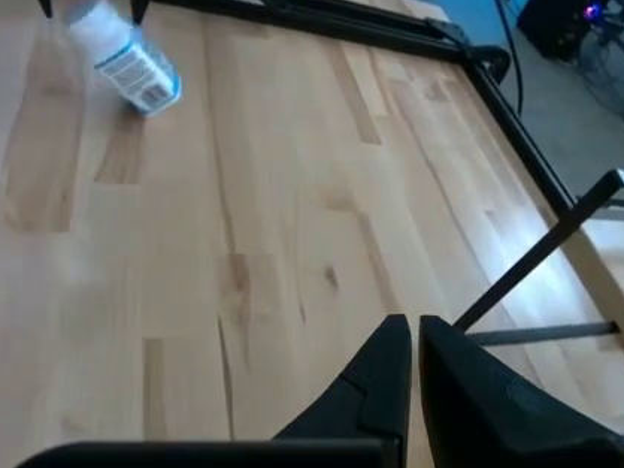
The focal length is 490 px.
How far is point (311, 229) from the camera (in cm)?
38.7
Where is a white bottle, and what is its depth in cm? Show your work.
Pixel: (127, 59)
Endpoints: (105, 75), (143, 37)
Apparent span = √((143 - 105)² + (75 - 37)²) = 54 px
True span ≈ 4.0 cm
Depth = focal length · true span / apparent span = 490 · 4.0 / 54 = 36.3 cm
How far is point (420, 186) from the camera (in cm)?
47.3
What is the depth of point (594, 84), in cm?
330.4
